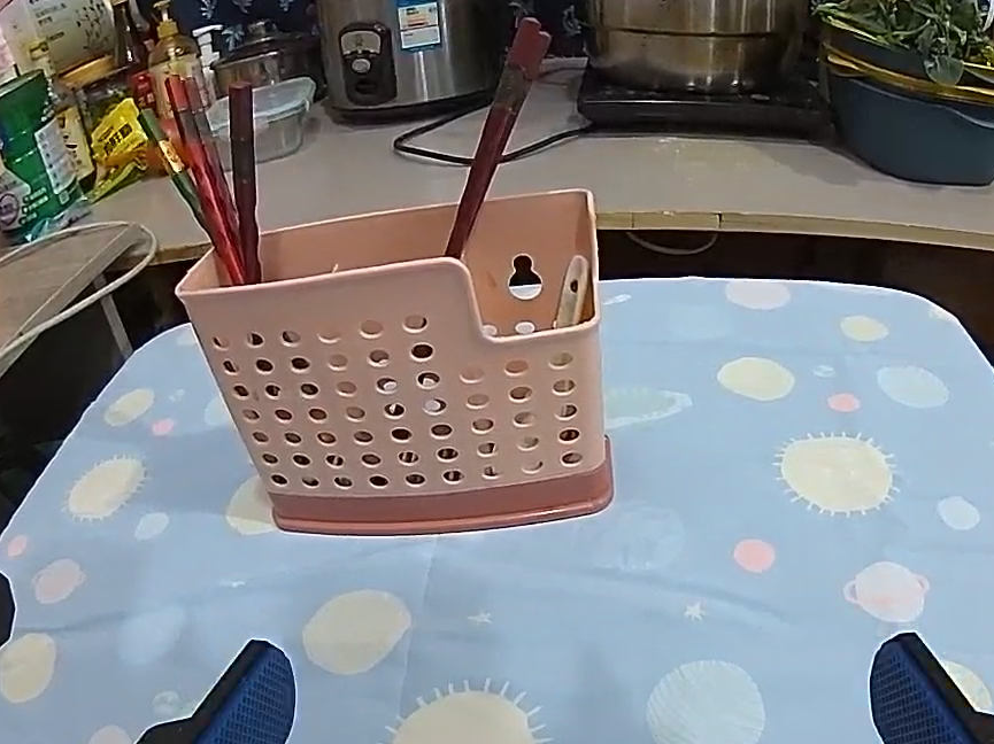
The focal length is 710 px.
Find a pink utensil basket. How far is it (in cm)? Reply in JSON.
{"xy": [395, 390], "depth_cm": 30.1}
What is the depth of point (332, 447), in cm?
32.3
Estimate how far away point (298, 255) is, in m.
0.32
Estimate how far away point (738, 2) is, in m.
0.62
